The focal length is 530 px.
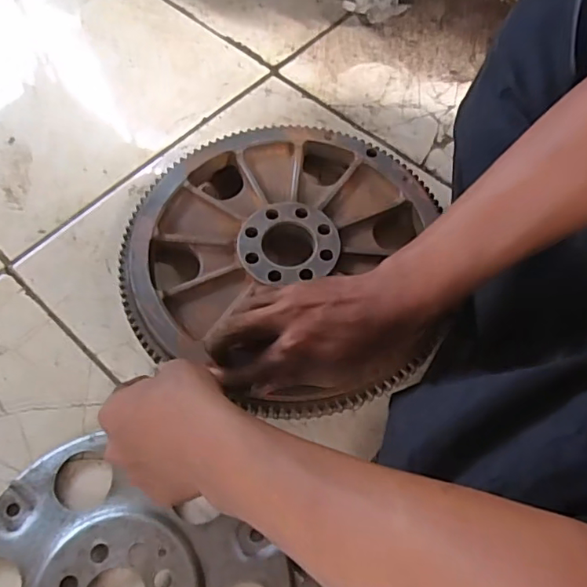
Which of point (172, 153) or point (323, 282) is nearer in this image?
point (323, 282)

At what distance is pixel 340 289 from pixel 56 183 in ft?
1.253

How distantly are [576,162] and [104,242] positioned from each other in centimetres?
44.3

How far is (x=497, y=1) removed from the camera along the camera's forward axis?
2.564ft

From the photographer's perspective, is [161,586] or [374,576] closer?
[374,576]

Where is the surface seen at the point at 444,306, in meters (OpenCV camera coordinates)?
(0.111, 0.009, 0.391)

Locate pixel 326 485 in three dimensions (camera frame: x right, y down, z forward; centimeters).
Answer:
(1.5, 8.9, 24.9)

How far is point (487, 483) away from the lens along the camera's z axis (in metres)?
0.308

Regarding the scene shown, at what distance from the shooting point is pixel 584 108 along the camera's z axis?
0.342m

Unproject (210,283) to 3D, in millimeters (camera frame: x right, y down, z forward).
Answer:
(-79, -9, 507)

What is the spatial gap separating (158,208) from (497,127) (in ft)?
1.069

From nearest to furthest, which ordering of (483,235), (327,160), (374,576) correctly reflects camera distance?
(374,576) < (483,235) < (327,160)

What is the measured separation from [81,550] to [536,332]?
396 millimetres

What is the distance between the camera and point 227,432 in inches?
11.19

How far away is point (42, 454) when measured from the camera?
1.511 ft

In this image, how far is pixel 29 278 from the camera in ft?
1.794

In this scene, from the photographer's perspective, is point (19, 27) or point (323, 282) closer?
point (323, 282)

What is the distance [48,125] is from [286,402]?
1.497 ft

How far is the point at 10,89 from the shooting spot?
2.173 ft

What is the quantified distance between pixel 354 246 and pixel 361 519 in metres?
0.332

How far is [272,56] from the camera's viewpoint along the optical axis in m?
0.717

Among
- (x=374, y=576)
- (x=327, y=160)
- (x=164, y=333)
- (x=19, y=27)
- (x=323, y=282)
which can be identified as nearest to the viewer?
(x=374, y=576)

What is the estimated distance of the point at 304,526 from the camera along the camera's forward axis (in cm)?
24.1
